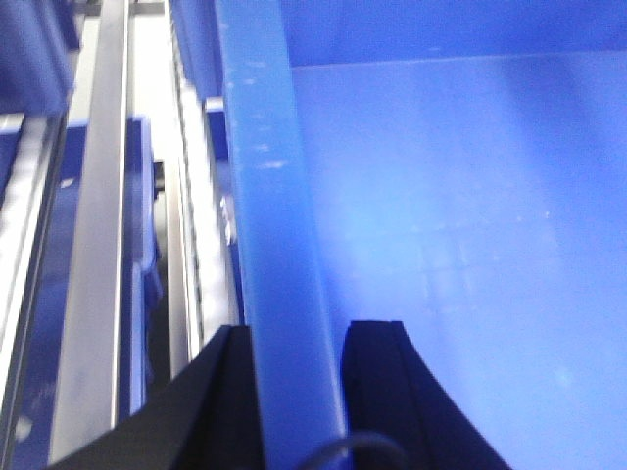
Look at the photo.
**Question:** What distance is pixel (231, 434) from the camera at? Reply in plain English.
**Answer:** That's 3.1 in.

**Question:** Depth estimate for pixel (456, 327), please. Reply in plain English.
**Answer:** About 10.2 in.

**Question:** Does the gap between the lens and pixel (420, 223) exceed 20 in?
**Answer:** no

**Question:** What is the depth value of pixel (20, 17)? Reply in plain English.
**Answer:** 15.7 in, roughly.

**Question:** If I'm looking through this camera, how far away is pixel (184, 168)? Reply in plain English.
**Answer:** It's roughly 17.4 in from the lens.

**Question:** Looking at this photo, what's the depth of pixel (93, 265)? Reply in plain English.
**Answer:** That's 14.7 in.

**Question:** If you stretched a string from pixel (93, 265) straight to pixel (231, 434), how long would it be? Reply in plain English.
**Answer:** My estimate is 13.0 in.

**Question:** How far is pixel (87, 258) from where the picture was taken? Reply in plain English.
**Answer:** Estimated at 14.9 in.

